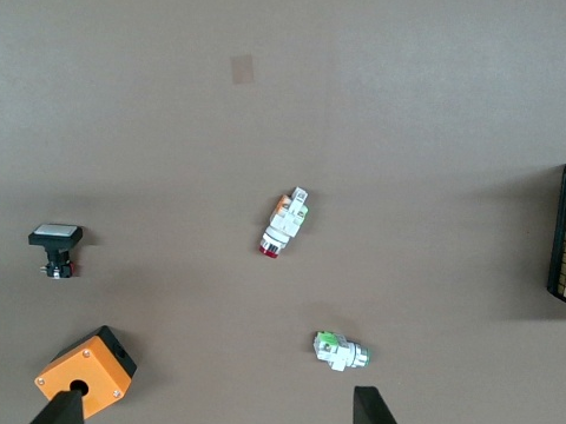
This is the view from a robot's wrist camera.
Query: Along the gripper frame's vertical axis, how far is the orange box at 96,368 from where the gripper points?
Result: 124 mm down.
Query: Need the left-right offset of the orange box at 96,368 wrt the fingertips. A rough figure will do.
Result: 161 mm left.
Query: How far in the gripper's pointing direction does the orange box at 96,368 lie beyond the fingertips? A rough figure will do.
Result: 329 mm.
